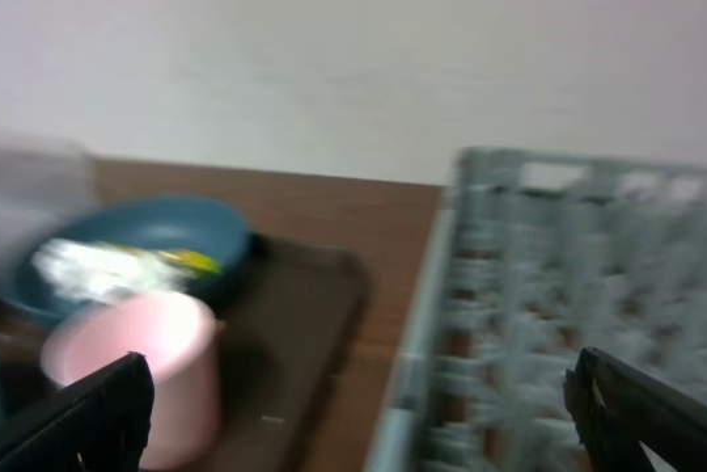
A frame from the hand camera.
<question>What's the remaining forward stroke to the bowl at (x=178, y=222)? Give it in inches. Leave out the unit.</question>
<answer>13.9</answer>
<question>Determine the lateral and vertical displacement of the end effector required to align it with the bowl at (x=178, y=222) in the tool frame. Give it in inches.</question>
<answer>left 7.6, down 4.3</answer>
